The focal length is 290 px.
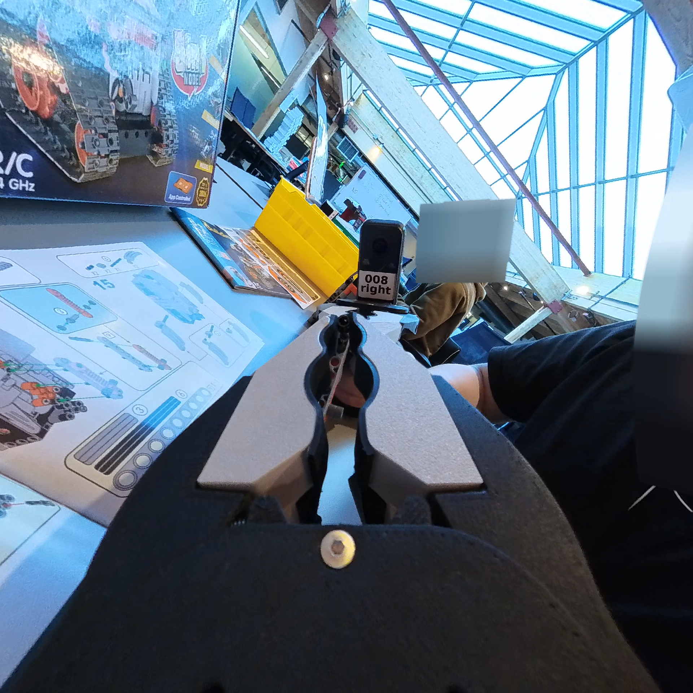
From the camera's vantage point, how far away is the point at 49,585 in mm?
74

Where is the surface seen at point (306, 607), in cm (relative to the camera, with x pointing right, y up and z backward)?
(-0.6, -3.9, -4.4)

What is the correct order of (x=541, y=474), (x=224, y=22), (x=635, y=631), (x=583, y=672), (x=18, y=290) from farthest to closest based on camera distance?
(x=541, y=474) → (x=224, y=22) → (x=635, y=631) → (x=18, y=290) → (x=583, y=672)

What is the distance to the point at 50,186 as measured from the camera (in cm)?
15.8

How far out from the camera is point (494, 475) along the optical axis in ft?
0.215

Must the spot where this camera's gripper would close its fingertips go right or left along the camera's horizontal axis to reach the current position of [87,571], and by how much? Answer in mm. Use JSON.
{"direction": "left", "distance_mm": 45}

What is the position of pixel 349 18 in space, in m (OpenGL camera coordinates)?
(0.044, 5.312, -4.710)

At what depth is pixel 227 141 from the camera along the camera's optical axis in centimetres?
395.2

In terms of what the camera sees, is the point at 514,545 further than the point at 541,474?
No

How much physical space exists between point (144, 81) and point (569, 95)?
7289 mm

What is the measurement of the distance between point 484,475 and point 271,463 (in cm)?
4.9

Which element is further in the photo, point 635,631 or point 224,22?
point 224,22

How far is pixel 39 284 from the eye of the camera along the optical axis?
0.464ft

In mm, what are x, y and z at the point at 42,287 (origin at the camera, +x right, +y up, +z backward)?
(-148, 29, -141)

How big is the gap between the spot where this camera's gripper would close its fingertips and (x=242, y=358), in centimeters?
11.1

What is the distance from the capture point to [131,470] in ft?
0.360

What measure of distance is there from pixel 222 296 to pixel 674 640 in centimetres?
43.1

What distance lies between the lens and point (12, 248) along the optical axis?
14.9 centimetres

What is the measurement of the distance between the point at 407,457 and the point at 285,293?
1.188 ft

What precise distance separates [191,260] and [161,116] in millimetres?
110

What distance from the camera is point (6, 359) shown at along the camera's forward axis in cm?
10.6

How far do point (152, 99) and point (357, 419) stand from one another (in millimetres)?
307

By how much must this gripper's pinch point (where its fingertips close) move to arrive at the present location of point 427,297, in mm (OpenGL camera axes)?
(349, 197, -1092)

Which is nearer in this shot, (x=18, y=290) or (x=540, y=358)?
(x=18, y=290)

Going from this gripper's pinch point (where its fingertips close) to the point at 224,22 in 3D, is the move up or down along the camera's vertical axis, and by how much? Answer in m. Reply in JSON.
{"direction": "up", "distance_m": 0.277}

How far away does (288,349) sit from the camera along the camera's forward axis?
10.9cm

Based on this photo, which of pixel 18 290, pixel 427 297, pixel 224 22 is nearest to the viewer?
pixel 18 290
